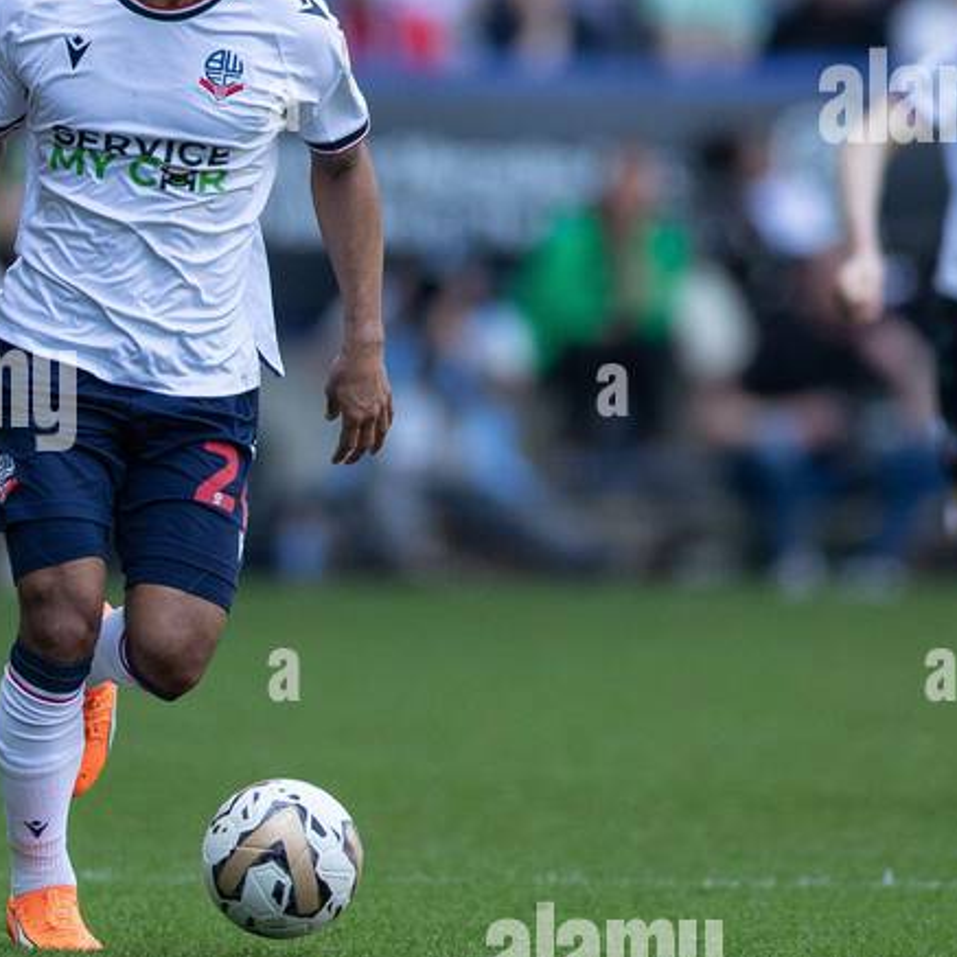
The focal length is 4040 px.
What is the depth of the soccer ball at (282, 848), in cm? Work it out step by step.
Edge pixels: (199, 851), (364, 851)
True size: about 29.8 cm
Size in pixels = 364 - 199 = 165 px
Distance = focal length * true size / size in pixels = 4040 * 29.8 / 165 = 729.6 cm
